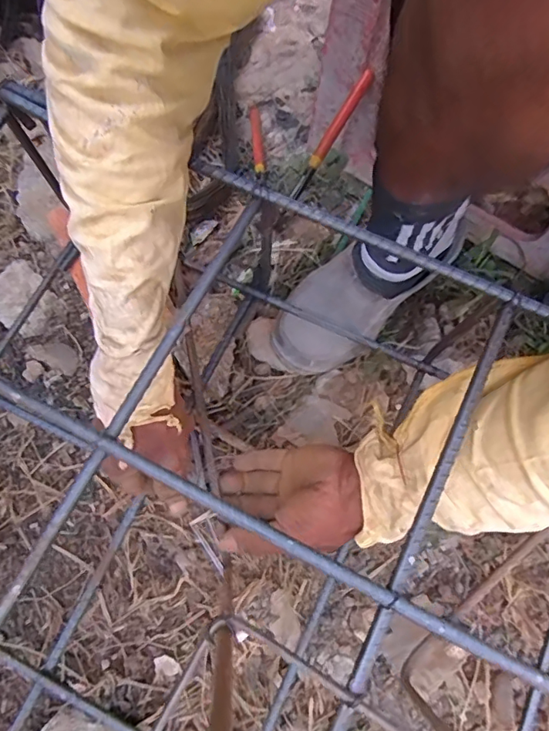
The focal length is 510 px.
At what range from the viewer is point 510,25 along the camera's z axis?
16.9cm

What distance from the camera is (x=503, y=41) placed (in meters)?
0.18

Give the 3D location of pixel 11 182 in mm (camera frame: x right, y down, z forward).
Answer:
(-336, -235, 611)

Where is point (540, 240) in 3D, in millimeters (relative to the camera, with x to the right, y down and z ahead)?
(326, -155, 636)

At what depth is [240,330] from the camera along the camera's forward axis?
0.50m

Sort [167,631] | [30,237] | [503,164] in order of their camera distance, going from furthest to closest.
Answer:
1. [30,237]
2. [167,631]
3. [503,164]

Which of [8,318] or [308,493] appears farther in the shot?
[8,318]

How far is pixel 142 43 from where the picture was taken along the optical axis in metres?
0.23

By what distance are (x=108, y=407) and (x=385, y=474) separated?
7.85 inches

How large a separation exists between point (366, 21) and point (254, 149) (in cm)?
21.0

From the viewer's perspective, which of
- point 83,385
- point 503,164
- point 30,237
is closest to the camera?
point 503,164

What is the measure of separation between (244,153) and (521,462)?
0.56 m

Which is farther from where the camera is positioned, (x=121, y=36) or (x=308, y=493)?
(x=308, y=493)

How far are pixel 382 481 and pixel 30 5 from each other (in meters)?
0.84

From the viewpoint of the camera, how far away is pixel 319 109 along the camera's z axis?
0.67 metres

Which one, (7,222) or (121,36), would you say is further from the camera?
(7,222)

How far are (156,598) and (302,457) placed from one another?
20.2cm

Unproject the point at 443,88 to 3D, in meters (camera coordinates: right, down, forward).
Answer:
(0.072, -0.118, 0.214)

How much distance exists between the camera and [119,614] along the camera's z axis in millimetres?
474

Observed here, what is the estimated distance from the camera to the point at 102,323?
31.7 centimetres

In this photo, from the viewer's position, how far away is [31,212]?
59.1 cm

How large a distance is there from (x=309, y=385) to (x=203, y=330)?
0.14 m

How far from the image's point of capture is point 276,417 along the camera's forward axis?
0.55 metres
